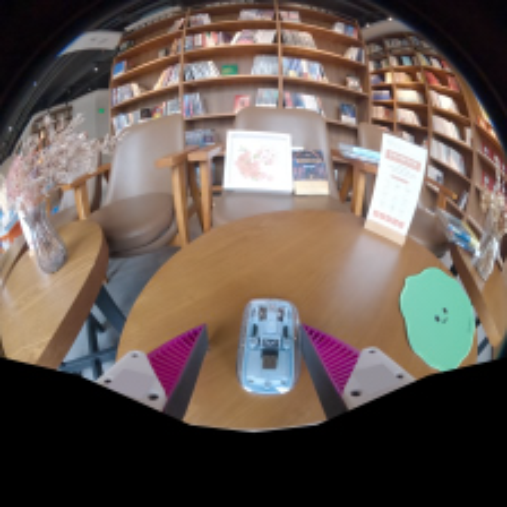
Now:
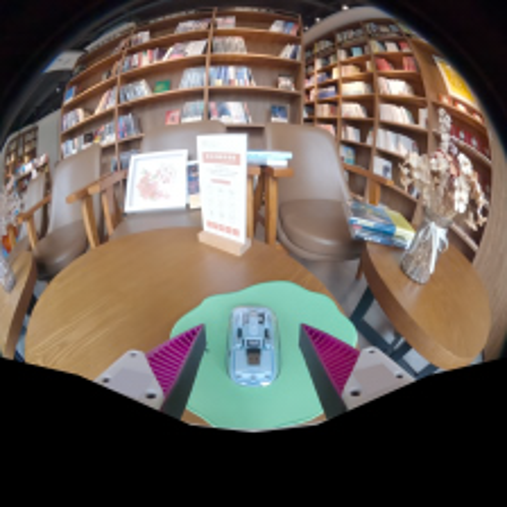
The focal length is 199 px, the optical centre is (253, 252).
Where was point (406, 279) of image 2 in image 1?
[478, 277]
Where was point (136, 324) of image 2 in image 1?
[366, 305]
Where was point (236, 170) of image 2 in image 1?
[415, 174]
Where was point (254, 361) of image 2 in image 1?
moved
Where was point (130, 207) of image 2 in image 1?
[229, 183]
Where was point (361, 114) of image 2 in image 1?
[415, 122]
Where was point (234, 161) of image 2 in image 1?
[414, 167]
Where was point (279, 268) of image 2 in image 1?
[427, 258]
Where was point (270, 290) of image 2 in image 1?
[432, 274]
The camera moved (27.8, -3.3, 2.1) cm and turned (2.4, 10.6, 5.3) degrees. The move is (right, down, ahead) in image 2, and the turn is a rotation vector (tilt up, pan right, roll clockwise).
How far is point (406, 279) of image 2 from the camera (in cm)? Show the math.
Match in image 1: (478, 277)
Lens distortion: too large to triangulate
Depth by eye ≈ 32.9 cm
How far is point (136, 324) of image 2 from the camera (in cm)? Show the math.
Match in image 1: (366, 305)
Lens distortion: too large to triangulate
Depth by eye ≈ 23.0 cm
